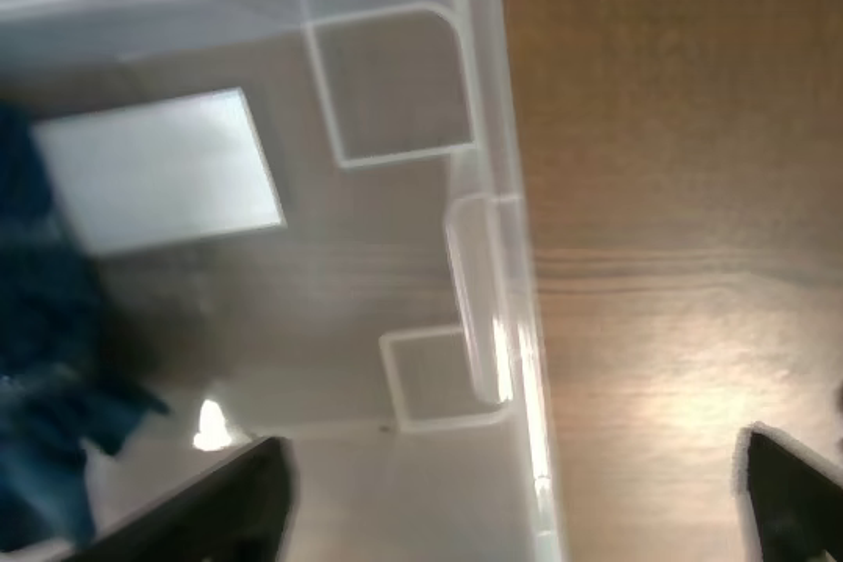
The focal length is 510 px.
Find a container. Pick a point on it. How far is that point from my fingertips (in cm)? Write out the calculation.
Where the fingertips would meet: at (495, 465), depth ~ 9.5 cm
Container: at (335, 326), depth ~ 31.1 cm
Forward = object depth - fingertip depth = 31.1 - 9.5 = 21.6 cm
Right of the fingertips ~ -9.8 cm
Down from the fingertips ~ -0.6 cm
Total distance = sqrt(forward**2 + right**2 + down**2) = sqrt(21.6**2 + (-9.8)**2 + (-0.6)**2) = 23.7 cm
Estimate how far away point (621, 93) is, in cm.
26.1
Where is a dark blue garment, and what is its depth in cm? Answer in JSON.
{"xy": [71, 403], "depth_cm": 25.6}
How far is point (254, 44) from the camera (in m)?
0.255
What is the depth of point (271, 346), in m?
0.316
